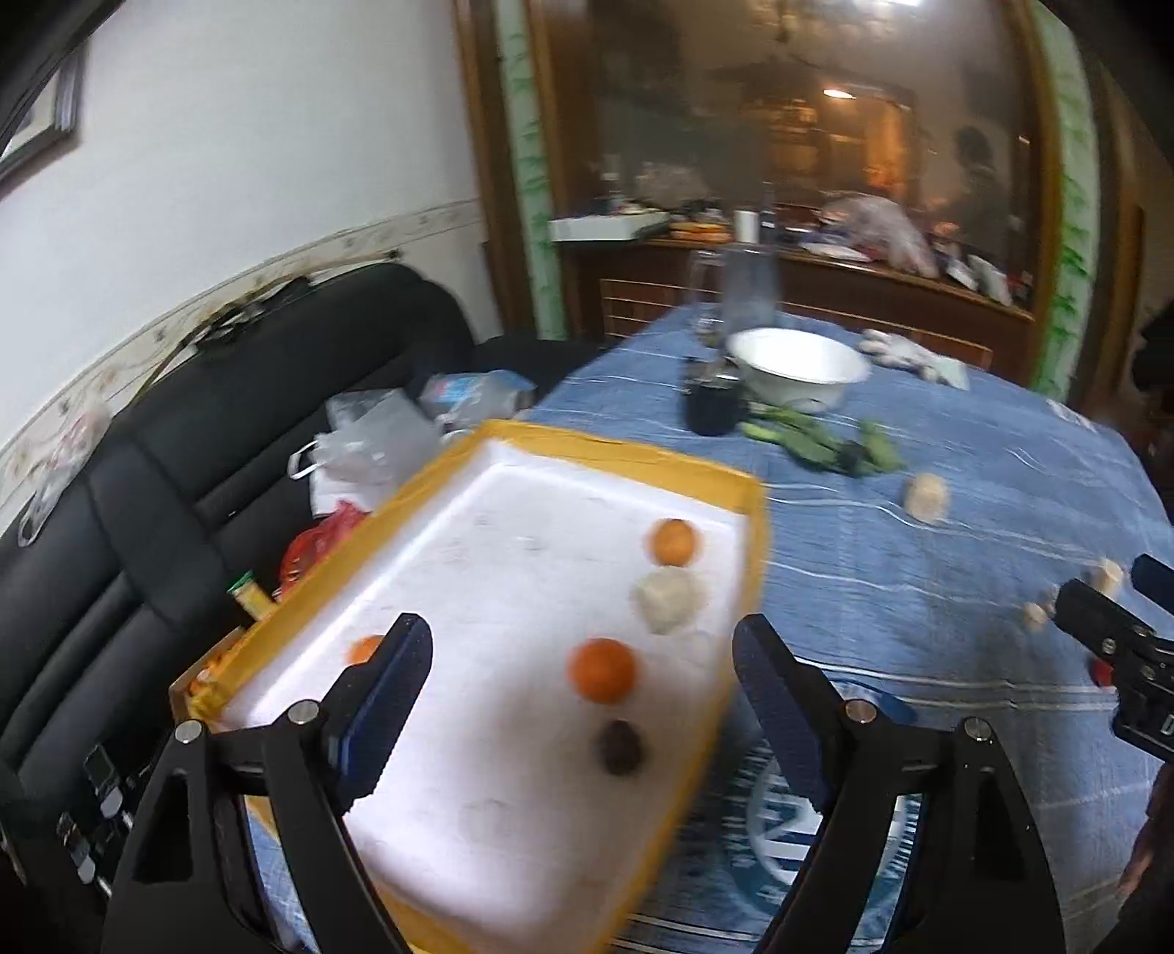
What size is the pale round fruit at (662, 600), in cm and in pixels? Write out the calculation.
Physical span ~ 3.4 cm
Edge pixels: (640, 612), (699, 582)
Span in the image = sqrt((699 - 640)**2 + (612 - 582)**2) = 66 px
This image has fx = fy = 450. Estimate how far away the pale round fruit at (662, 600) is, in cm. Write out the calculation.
Distance from the camera = focal length * physical span / span in the image = 450 * 3.4 / 66 = 23.2 cm
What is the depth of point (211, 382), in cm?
59.9
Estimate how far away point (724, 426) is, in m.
0.362
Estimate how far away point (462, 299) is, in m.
1.298
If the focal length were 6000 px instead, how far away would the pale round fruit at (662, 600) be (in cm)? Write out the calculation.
Distance from the camera = focal length * physical span / span in the image = 6000 * 3.4 / 66 = 309.1 cm
